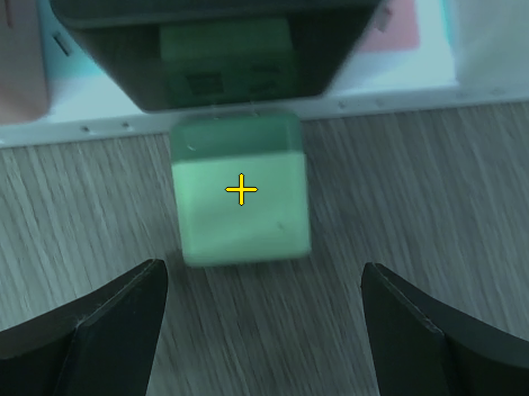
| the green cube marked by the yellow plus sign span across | 0.041 m |
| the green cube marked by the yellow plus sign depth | 0.132 m |
